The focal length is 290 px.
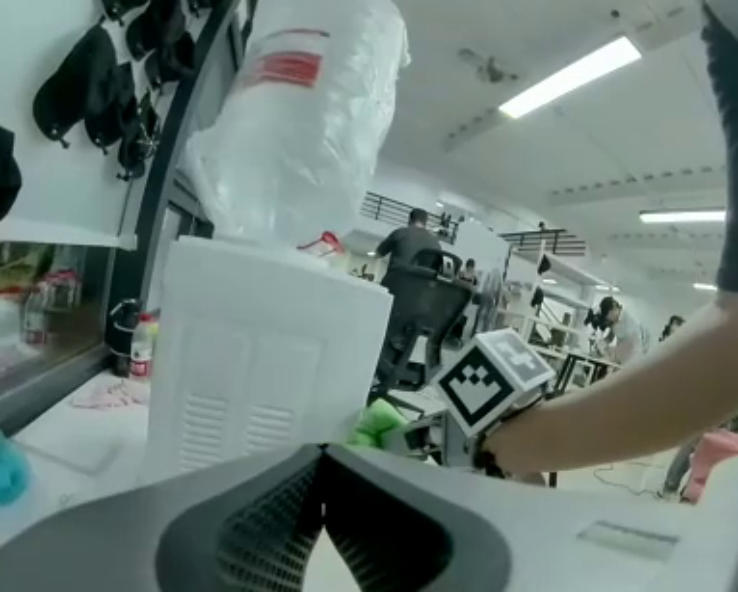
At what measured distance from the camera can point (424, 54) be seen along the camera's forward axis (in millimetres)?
2148

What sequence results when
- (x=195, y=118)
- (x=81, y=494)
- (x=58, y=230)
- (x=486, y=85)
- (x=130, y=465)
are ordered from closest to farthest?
(x=81, y=494), (x=130, y=465), (x=58, y=230), (x=195, y=118), (x=486, y=85)

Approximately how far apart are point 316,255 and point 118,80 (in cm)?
60.4

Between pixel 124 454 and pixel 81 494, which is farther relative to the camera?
pixel 124 454

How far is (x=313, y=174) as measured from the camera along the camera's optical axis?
1.112 feet

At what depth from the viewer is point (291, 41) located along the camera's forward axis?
0.311m

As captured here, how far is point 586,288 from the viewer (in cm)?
429.7

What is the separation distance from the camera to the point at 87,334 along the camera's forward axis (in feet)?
2.290

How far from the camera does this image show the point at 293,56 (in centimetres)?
31.1

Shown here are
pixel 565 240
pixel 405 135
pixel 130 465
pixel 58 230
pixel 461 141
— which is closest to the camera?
pixel 130 465

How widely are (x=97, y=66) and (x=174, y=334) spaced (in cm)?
57.0

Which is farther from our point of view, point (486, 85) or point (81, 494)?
point (486, 85)

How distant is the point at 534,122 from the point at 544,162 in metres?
0.859

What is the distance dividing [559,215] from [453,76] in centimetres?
307.9

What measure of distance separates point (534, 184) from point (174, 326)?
15.968 feet

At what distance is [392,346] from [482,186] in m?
3.756

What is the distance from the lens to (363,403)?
370mm

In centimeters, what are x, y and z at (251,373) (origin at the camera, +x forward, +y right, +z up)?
(31.3, -13.5, -9.1)

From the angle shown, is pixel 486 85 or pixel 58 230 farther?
pixel 486 85

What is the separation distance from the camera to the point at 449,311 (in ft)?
5.615

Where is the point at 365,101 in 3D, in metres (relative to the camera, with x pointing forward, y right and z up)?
(0.355, 0.002, 0.264)

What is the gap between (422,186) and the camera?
476.6 cm

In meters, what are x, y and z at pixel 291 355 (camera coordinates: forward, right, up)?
(0.327, -0.089, -0.071)
